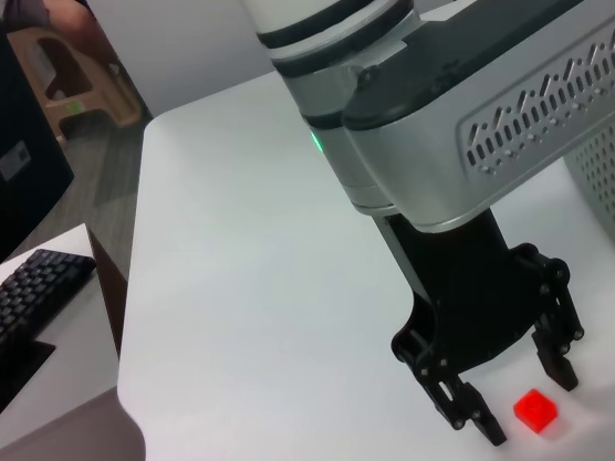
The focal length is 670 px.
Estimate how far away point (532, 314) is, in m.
0.30
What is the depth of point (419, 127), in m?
0.19
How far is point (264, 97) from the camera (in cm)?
72.2
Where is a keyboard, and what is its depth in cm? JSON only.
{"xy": [47, 282], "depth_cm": 90.7}
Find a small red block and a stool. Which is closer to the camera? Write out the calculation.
Small red block: pixel (535, 410), depth ~ 34.7 cm
Stool: pixel (71, 84), depth ~ 255.9 cm
Depths: 34.7 < 255.9
Answer: small red block
